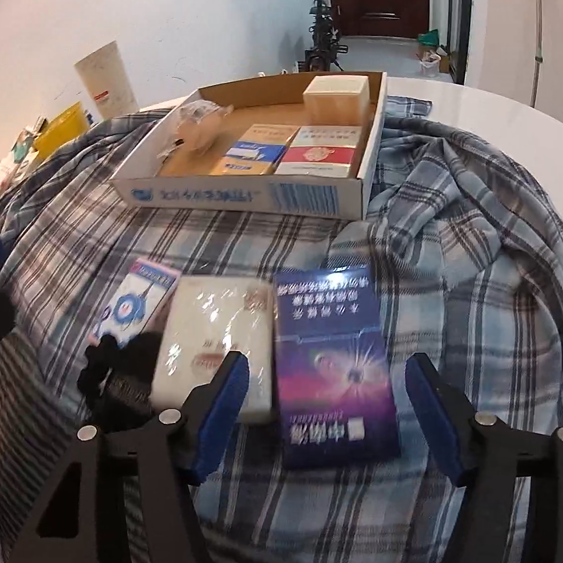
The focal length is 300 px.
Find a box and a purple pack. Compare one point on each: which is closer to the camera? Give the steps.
Box: pixel (183, 183), depth ≈ 21.1 cm
Purple pack: pixel (337, 409), depth ≈ 11.6 cm
Comparison: 11.6 < 21.1
Answer: purple pack
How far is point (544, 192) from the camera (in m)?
0.19
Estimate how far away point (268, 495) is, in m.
0.12
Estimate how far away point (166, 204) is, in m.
0.24
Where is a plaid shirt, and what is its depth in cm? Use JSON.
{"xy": [485, 281], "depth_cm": 16.4}
